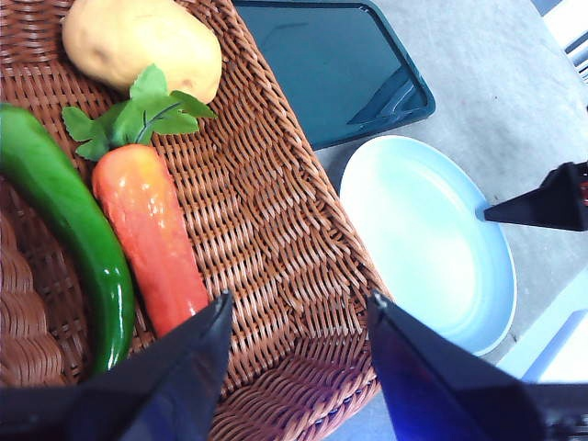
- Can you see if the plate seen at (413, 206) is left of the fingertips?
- No.
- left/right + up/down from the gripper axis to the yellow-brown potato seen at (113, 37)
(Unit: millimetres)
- Left by 101mm / up by 85mm.
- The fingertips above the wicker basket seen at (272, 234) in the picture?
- No.
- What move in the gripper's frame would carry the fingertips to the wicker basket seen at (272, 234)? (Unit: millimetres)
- Left by 19mm / down by 35mm / forward by 144mm.
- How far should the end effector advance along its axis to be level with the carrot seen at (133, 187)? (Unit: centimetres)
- Around 9.2cm.
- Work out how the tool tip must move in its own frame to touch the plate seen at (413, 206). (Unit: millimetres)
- Right by 108mm / down by 55mm / forward by 264mm.
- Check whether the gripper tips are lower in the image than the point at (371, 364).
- No.
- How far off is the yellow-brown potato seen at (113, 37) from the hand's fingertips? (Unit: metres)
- Around 0.186m.
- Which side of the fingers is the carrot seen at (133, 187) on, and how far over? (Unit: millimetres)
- Left by 86mm.
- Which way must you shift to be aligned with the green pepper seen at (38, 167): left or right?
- Left.
